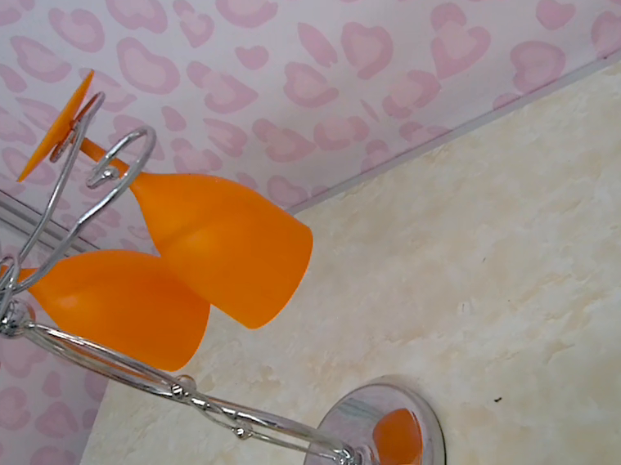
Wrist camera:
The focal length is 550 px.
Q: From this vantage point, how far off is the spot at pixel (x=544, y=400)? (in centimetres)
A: The spot at pixel (x=544, y=400) sits about 39.0 centimetres away.
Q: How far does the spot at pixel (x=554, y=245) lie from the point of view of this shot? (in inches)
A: Approximately 17.9 inches.
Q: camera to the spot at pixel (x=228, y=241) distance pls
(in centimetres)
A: Its depth is about 37.1 centimetres.
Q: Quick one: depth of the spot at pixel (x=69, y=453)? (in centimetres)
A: Around 91.8 centimetres.
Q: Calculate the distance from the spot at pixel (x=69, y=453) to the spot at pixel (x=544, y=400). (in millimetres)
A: Estimated: 797 millimetres.
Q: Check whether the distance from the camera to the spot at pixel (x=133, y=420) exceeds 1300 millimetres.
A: No
